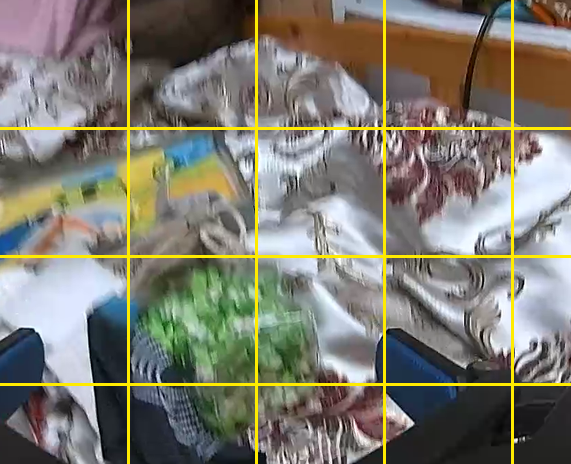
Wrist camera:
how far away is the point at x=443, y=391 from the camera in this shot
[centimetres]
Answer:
Roughly 10.4 cm.
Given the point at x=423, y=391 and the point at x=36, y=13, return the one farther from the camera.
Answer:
The point at x=36, y=13.
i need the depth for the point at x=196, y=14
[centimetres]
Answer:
Roughly 83.0 cm.
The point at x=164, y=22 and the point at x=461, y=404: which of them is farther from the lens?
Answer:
The point at x=164, y=22.
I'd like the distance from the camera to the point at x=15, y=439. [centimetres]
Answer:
Roughly 6.3 cm.
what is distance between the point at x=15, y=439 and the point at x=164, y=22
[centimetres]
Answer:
Roughly 96.2 cm.
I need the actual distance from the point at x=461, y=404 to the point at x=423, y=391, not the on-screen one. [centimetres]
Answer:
Roughly 3.0 cm.
